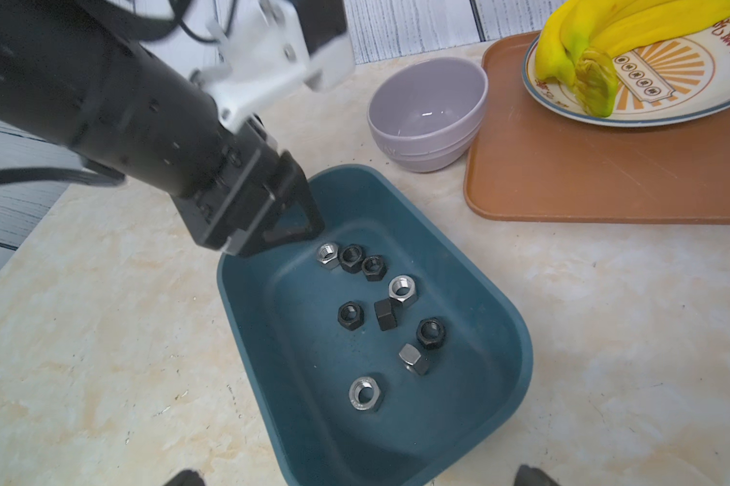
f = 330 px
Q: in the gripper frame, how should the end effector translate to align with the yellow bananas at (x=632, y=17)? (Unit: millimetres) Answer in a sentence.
Shift it 242 mm to the right and 162 mm up.
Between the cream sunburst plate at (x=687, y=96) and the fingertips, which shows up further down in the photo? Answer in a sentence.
In the photo, the fingertips appear further down.
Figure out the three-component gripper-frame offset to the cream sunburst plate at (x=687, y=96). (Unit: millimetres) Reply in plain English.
275 mm to the right, 102 mm up and 256 mm forward, relative to the hand.
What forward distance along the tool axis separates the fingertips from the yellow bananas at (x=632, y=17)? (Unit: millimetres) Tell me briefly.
304 mm ahead.
